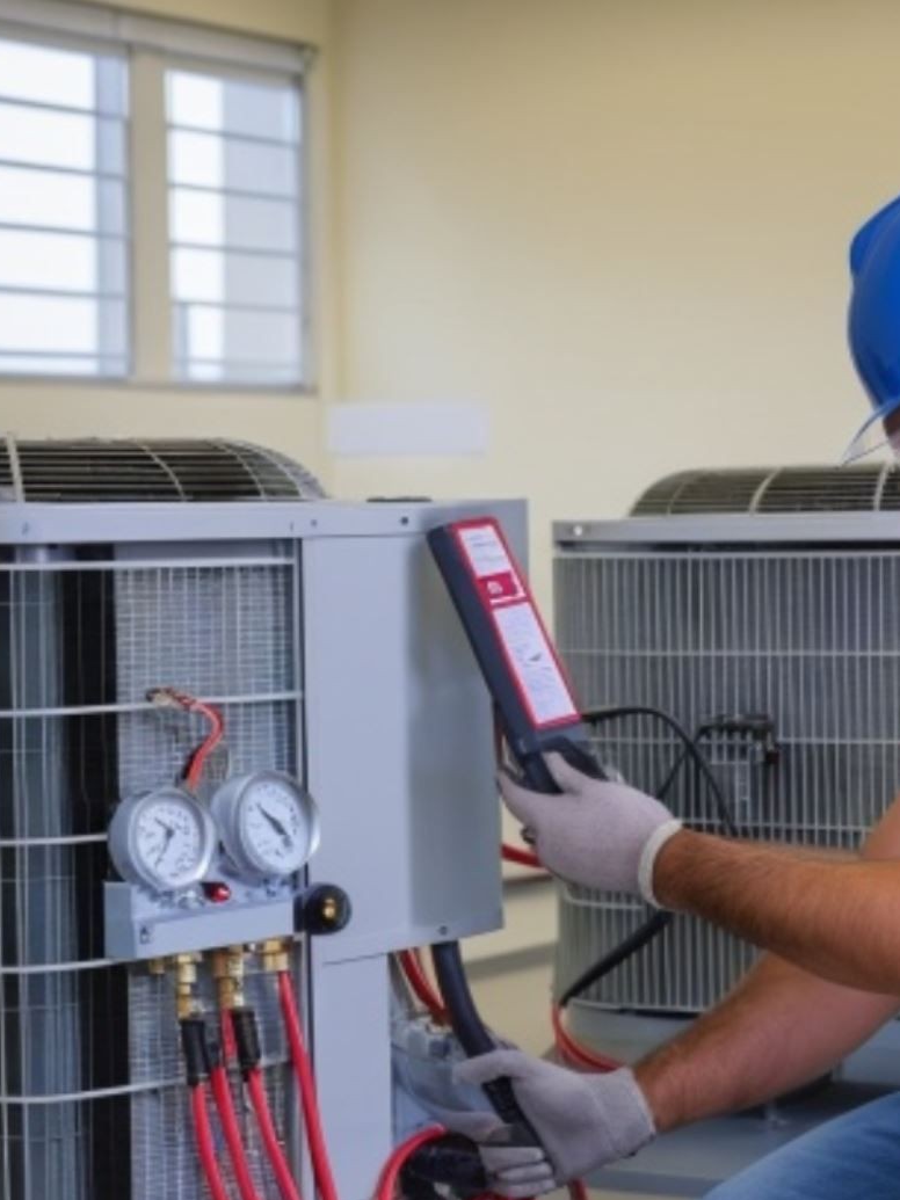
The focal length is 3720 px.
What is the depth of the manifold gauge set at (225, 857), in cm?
287.8
